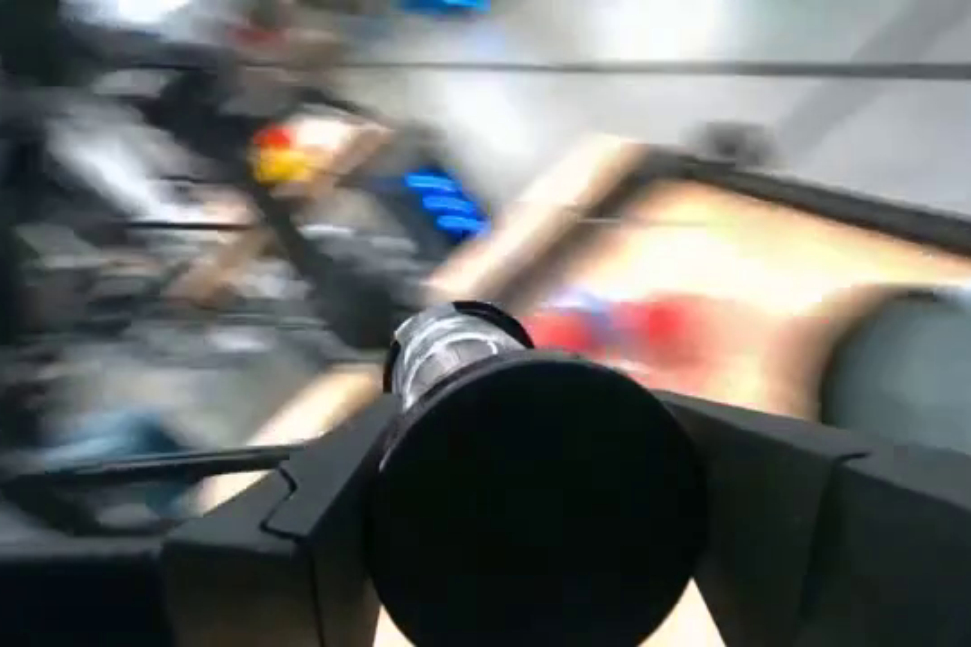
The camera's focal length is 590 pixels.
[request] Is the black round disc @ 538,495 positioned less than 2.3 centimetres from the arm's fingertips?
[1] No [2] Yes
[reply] [1] No
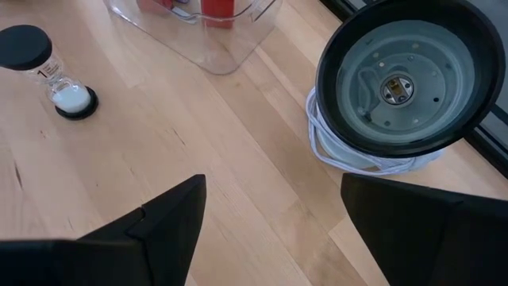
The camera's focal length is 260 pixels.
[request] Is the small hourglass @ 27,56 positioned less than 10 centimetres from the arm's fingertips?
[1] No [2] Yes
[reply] [1] No
